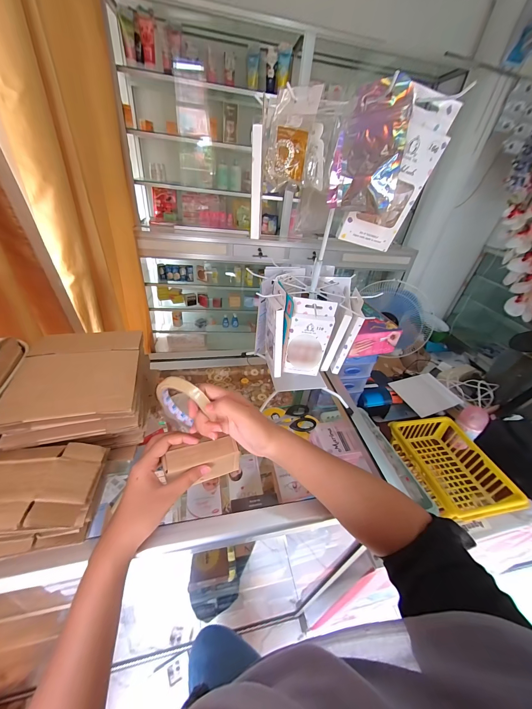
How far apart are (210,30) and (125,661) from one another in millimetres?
2694

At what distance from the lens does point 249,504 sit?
0.476 meters

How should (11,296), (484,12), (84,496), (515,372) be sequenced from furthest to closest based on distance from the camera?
(484,12) → (515,372) → (11,296) → (84,496)

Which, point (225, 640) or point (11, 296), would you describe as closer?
point (225, 640)

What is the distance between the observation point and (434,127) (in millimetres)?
263

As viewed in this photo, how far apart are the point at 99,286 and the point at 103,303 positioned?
2.99 inches

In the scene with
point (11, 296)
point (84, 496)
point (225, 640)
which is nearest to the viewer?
point (84, 496)

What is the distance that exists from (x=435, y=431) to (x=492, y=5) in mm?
2553

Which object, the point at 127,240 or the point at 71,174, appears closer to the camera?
the point at 71,174

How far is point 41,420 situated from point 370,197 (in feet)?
1.522

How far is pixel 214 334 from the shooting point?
205.0 centimetres

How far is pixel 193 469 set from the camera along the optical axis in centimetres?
34.5

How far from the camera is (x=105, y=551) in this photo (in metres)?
0.275

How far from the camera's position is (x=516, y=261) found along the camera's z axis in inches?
32.63

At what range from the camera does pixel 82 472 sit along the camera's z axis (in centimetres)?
32.1

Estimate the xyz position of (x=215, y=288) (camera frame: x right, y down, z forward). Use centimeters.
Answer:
(-35.9, -46.8, 184.1)

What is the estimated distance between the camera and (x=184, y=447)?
1.165 ft

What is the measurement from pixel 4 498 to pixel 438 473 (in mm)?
870

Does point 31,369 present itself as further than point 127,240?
No

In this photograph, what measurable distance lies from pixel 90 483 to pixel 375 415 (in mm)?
781

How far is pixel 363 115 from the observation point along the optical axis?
23.2cm

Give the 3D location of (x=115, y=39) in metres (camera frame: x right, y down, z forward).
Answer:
(-0.741, -1.550, 1.279)

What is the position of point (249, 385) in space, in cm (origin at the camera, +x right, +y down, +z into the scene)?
(-12.5, 23.3, 196.3)
